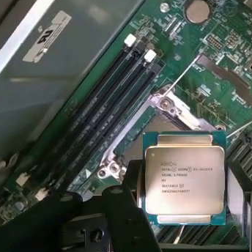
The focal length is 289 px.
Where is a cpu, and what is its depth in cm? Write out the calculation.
Pixel: (184, 176)
Edge pixels: (183, 224), (184, 132)
Apparent span = sqrt((184 - 183)^2 + (224 - 132)^2) = 92 px
Actual span ≈ 4.5 cm
Depth = focal length * actual span / apparent span = 289 * 4.5 / 92 = 14.1 cm
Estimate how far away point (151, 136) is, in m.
0.155
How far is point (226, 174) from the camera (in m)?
0.143
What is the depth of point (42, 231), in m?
0.087
